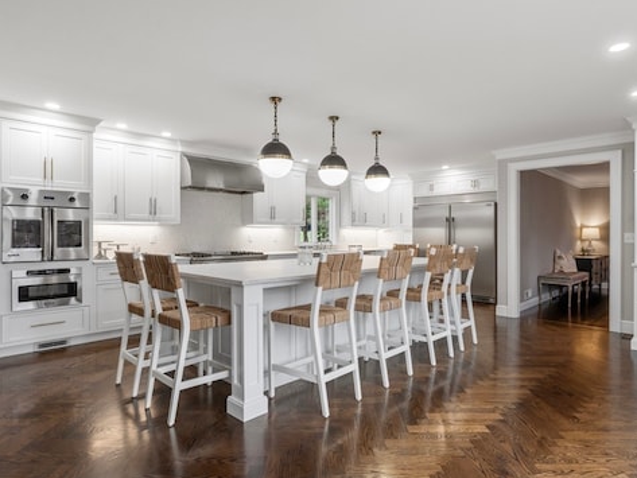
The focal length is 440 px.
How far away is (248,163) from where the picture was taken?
633 cm

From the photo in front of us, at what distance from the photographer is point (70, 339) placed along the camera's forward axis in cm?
445

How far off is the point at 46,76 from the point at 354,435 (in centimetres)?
333

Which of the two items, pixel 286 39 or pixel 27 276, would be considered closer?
pixel 286 39

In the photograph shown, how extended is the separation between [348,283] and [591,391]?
76.7 inches

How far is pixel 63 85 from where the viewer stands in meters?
3.47

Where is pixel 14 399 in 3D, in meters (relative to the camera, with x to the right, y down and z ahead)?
(-2.08, 1.09, 3.01)

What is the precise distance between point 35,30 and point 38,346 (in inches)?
119

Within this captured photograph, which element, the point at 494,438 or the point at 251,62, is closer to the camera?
the point at 494,438

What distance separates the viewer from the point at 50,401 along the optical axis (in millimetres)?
2960

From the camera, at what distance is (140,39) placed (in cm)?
265

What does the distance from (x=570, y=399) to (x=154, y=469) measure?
8.68 feet

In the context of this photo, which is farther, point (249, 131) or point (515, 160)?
point (515, 160)

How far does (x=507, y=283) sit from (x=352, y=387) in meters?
3.61

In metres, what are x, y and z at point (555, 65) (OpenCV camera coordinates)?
(1.65, -1.21, 3.00)

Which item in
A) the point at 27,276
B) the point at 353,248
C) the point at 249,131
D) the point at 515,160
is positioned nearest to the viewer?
the point at 27,276

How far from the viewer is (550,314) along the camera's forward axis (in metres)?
6.14

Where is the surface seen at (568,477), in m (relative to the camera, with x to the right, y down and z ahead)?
(1.16, 1.11, 2.03)

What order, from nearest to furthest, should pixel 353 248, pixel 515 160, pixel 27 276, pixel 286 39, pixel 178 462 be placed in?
1. pixel 178 462
2. pixel 286 39
3. pixel 27 276
4. pixel 515 160
5. pixel 353 248

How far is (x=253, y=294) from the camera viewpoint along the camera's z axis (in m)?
2.75

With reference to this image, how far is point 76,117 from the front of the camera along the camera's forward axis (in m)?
4.36

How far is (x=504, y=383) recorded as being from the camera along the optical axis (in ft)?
10.8

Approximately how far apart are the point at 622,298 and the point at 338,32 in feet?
15.2
